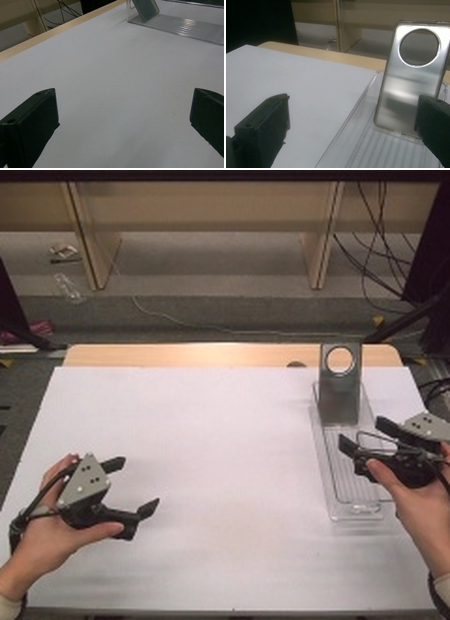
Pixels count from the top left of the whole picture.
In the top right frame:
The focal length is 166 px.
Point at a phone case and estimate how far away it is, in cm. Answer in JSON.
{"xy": [414, 76], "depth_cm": 24.0}
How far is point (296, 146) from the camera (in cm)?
25.3
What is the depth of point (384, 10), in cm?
150.0
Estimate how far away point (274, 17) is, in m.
1.419
